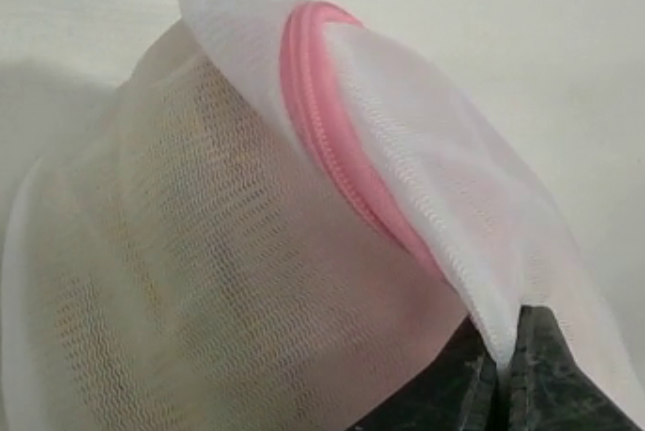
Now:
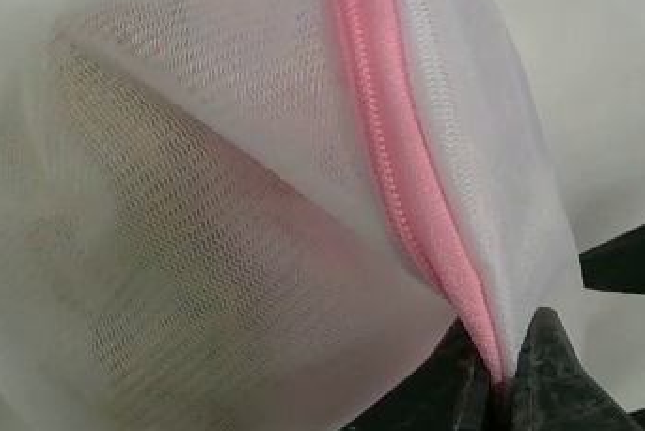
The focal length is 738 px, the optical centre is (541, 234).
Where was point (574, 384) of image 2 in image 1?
on the gripper
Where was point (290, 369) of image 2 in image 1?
out of view
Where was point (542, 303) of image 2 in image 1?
on the gripper
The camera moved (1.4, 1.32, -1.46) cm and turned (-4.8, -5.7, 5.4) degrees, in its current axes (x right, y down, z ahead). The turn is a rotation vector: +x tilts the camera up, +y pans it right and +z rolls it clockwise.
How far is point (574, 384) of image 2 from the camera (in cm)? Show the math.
In image 1: it moves with the camera, so can't triangulate
Depth by eye ~ 9.8 cm
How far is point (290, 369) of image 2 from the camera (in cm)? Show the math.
In image 1: out of view, so can't triangulate
Depth by eye ~ 15.3 cm
